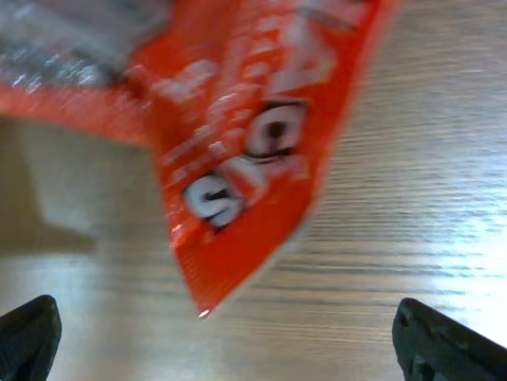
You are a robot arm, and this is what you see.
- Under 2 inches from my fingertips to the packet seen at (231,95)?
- No.
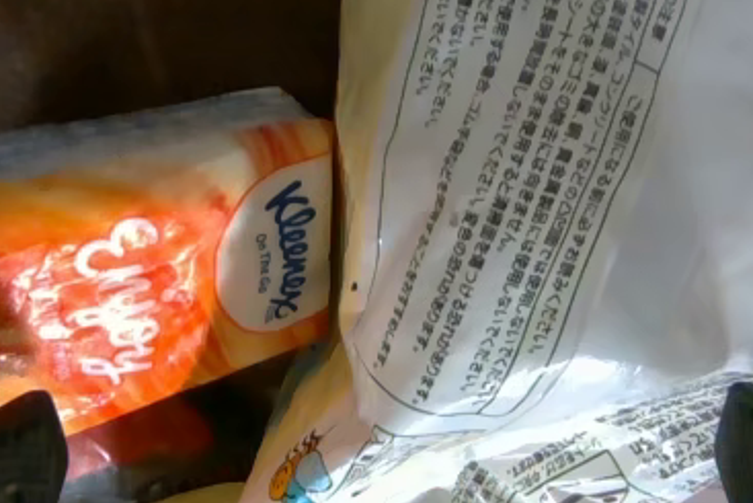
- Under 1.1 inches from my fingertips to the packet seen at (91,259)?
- No.
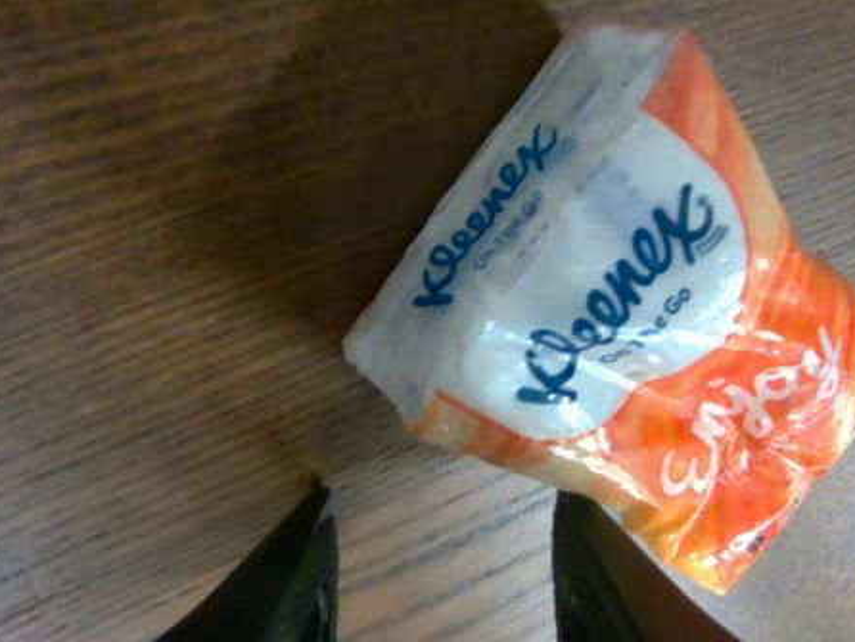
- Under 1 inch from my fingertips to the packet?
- No.
